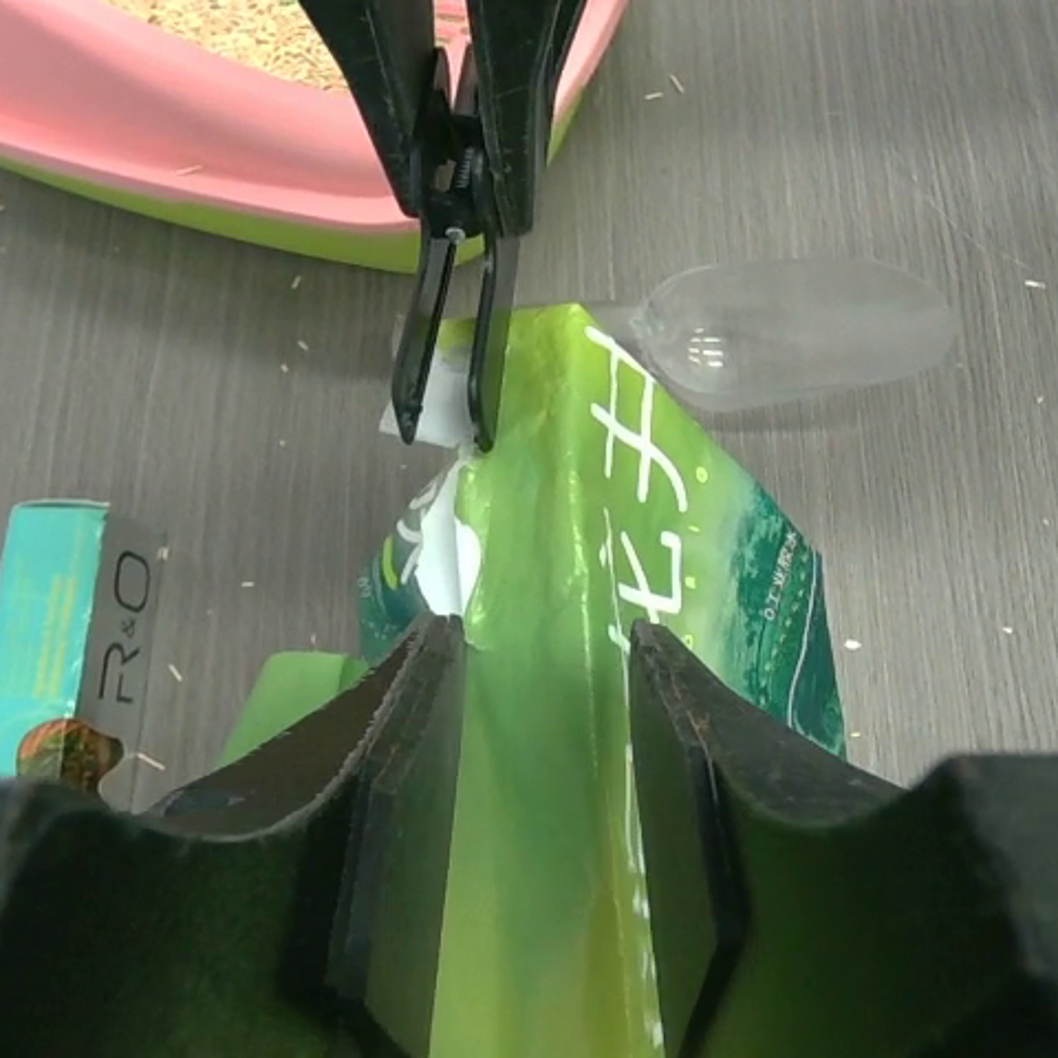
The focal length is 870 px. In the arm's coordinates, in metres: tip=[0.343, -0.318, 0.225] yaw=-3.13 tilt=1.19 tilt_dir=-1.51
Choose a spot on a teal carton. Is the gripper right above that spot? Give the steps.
Teal carton: at (65, 673)
Where the gripper would land: (556, 656)
Gap right in the picture: about -0.200 m
Gap up in the picture: about 0.021 m
Picture right, in the arm's axes = (cos(yaw), sin(yaw)) = (cos(-3.13), sin(-3.13)) = (-1.000, -0.012)
Picture up, in the arm's axes = (-sin(yaw), cos(yaw)) = (0.012, -1.000)
Move = gap right * picture right + gap up * picture up = -0.200 * (-1.000, -0.012) + 0.021 * (0.012, -1.000) = (0.200, -0.019) m
New position = tip + move = (0.343, -0.318) + (0.200, -0.019) = (0.543, -0.337) m
Length of the move = sqrt(0.200^2 + (-0.019)^2) = 0.201 m
Lined up (within 0.02 m)? 0.201 >= 0.02, so no
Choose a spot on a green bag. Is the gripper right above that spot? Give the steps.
Green bag: at (602, 516)
Where the gripper would land: (556, 656)
Gap right in the picture: about 0.009 m
Gap up in the picture: about 0.031 m
Picture right, in the arm's axes = (cos(yaw), sin(yaw)) = (cos(-3.13), sin(-3.13)) = (-1.000, -0.012)
Picture up, in the arm's axes = (-sin(yaw), cos(yaw)) = (0.012, -1.000)
Move = gap right * picture right + gap up * picture up = 0.009 * (-1.000, -0.012) + 0.031 * (0.012, -1.000) = (-0.009, -0.031) m
New position = tip + move = (0.343, -0.318) + (-0.009, -0.031) = (0.334, -0.349) m
Length of the move = sqrt((-0.009)^2 + (-0.031)^2) = 0.032 m
Lined up (within 0.02 m)? 0.032 >= 0.02, so no
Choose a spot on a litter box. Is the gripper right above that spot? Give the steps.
Litter box: at (80, 98)
Where the gripper would land: (556, 656)
Gap right in the picture: about -0.182 m
Gap up in the picture: about 0.222 m
Picture right, in the arm's axes = (cos(yaw), sin(yaw)) = (cos(-3.13), sin(-3.13)) = (-1.000, -0.012)
Picture up, in the arm's axes = (-sin(yaw), cos(yaw)) = (0.012, -1.000)
Move = gap right * picture right + gap up * picture up = -0.182 * (-1.000, -0.012) + 0.222 * (0.012, -1.000) = (0.185, -0.220) m
New position = tip + move = (0.343, -0.318) + (0.185, -0.220) = (0.528, -0.538) m
Length of the move = sqrt(0.185^2 + (-0.220)^2) = 0.287 m
Lined up (within 0.02 m)? 0.287 >= 0.02, so no
